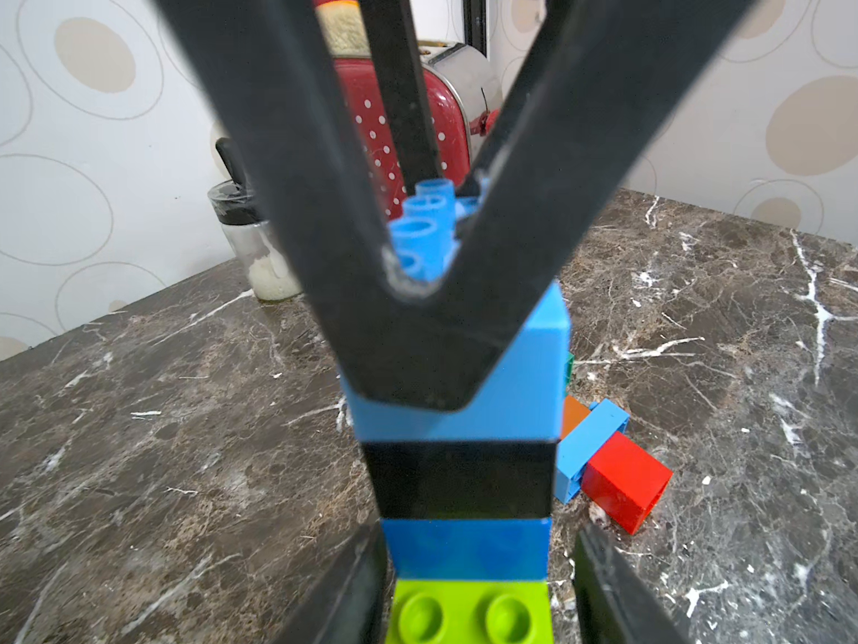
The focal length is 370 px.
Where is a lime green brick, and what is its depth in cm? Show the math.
Location: (457, 622)
Edges: (389, 622), (551, 622)
Size in pixels = 551 - 389 = 162 px
Real size: about 3.1 cm
Distance from the camera = focal length * real size / size in pixels = 370 * 3.1 / 162 = 7.1 cm
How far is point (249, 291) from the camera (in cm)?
43.7
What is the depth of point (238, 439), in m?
0.291
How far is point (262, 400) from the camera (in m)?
0.318
